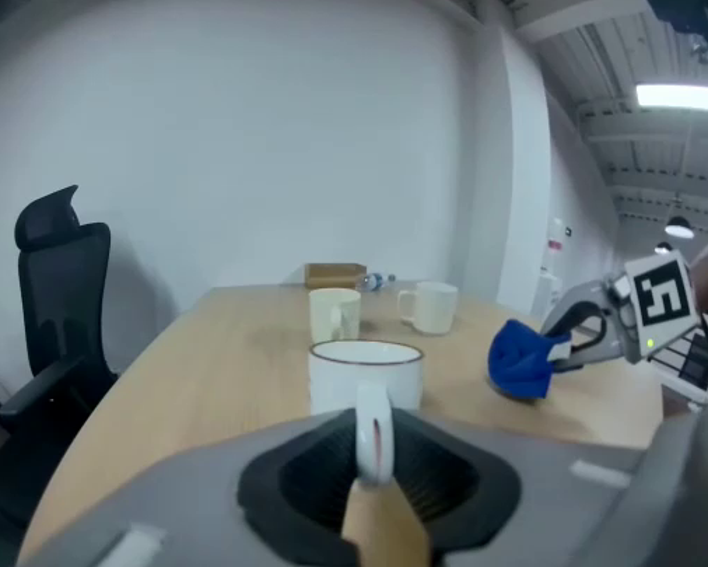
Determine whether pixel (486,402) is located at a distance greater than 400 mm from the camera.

no

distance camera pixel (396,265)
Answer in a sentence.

I'd estimate 979 mm.

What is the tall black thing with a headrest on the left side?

An office chair

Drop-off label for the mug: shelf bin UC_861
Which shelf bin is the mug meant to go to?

The mug is meant to go to shelf bin UC_861.

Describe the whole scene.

A gripper holds or reaches for a white mug with a dark rim at a light wooden table, with two more mugs and a brown box further back. A second gripper with a black and white marker is at a blue object on the right. A black office chair stands to the left, in a room with plain white walls.

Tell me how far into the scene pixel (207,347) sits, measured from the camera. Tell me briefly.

312 mm, roughly.

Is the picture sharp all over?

No, the picture looks somewhat soft, especially in the close parts along the bottom edge.

